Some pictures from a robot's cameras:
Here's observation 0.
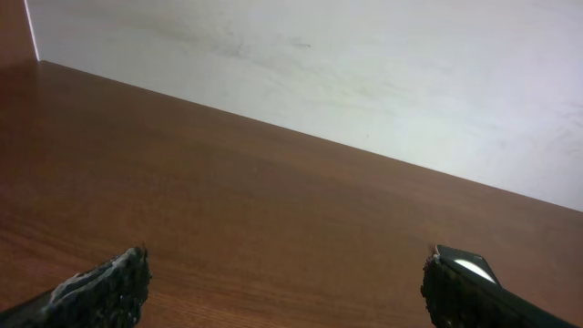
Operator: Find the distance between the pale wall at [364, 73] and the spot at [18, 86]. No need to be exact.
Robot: 60 cm.
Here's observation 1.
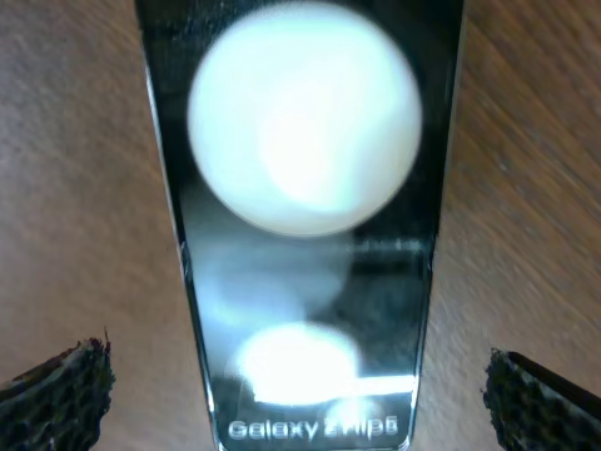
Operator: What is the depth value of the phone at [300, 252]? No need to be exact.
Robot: 11 cm.
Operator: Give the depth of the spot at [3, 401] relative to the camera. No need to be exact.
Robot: 7 cm.
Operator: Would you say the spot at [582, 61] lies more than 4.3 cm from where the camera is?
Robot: Yep.
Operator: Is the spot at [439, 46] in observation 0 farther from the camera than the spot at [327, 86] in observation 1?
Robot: Yep.
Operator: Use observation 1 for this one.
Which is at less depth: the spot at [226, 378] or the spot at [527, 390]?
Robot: The spot at [527, 390].
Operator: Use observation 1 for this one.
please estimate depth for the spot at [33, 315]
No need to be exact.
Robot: 13 cm.
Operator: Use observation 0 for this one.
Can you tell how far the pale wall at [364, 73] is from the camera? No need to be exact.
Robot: 56 cm.
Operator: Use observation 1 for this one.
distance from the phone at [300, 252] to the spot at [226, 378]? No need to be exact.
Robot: 5 cm.
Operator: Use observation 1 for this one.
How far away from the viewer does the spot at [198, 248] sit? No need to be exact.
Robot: 12 cm.
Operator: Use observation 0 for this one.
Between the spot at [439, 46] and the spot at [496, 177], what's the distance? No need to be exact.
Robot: 32 cm.
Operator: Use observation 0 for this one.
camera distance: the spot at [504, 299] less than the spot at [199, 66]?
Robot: Yep.
